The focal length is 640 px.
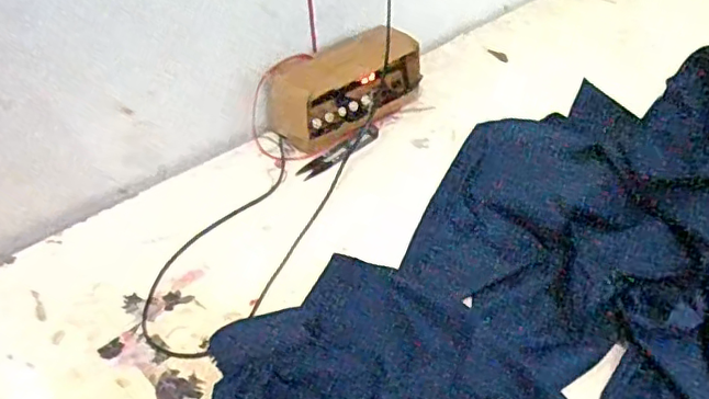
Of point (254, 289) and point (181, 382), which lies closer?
point (181, 382)

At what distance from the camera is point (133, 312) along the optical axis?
1.870 feet

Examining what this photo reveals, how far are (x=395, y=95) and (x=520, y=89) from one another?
16.2 centimetres

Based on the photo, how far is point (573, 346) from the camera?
49.8cm

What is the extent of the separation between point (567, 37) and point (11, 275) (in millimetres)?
749

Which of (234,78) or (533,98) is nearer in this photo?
(234,78)

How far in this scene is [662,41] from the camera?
0.890 meters

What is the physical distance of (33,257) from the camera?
2.026ft

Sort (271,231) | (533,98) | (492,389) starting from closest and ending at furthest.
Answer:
(492,389)
(271,231)
(533,98)

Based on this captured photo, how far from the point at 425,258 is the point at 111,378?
11.28 inches

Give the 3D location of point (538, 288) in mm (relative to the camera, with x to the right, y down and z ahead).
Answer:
(160, 78, 541)

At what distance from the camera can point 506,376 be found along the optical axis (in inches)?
18.97

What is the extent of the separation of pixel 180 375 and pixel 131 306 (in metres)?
0.092

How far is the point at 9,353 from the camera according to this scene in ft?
1.779

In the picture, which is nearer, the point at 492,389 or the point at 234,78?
the point at 492,389

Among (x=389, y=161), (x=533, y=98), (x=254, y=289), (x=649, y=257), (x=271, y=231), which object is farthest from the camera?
(x=533, y=98)

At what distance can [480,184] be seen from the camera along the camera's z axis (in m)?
0.652

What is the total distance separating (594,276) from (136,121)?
46.8 centimetres

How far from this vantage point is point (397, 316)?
53.5 cm

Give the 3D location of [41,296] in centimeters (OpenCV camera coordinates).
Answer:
(-27.9, 8.8, 59.2)

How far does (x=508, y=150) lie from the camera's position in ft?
2.227

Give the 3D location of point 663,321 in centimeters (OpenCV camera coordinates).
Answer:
(24.4, 9.6, 48.3)

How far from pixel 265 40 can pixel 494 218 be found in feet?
1.044
